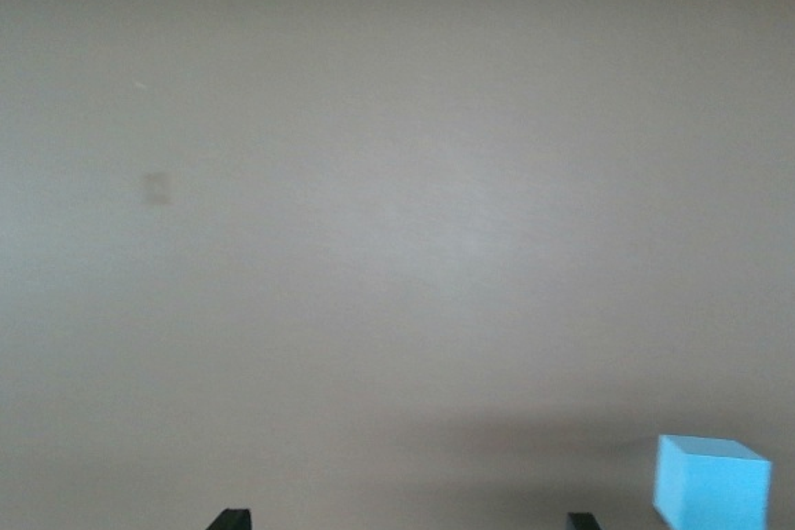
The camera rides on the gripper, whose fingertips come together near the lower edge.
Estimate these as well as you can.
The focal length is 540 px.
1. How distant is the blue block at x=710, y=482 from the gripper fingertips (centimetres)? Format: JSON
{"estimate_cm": 29.4}
